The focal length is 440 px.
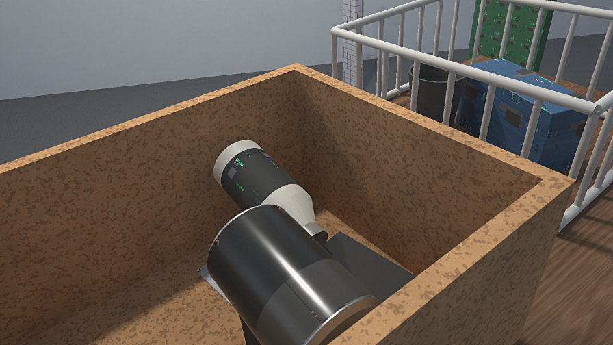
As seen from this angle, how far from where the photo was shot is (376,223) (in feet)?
1.507

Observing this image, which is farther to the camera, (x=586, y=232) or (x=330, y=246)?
(x=586, y=232)

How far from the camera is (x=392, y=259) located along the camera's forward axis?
0.460 meters

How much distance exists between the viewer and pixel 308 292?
0.260 metres

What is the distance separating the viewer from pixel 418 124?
0.355 m

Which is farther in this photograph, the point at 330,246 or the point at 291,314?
the point at 330,246

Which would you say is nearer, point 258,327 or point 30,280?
point 258,327

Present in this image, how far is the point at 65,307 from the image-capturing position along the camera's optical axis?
0.417 meters

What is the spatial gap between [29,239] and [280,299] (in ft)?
0.794

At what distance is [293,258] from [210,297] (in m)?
0.191

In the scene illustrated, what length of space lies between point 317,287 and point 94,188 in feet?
0.770

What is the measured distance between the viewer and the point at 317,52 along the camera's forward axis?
2.767 metres

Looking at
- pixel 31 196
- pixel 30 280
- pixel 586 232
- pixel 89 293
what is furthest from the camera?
pixel 586 232

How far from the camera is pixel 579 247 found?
0.462 metres

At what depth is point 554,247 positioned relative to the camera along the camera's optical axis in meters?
0.465

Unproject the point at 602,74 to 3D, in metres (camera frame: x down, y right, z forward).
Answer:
(-0.545, 1.643, 2.434)

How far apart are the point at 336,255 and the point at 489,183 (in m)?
0.141

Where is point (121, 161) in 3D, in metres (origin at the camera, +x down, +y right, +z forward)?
(-0.009, -0.165, 0.390)

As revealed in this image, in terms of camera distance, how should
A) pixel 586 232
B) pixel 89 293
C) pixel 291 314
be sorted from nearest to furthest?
1. pixel 291 314
2. pixel 89 293
3. pixel 586 232

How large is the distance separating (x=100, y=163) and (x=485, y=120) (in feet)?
1.294

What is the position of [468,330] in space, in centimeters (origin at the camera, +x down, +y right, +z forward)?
(9.9, 10.1, 27.5)

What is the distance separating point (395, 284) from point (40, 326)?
32.9cm

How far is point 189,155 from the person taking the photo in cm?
43.1
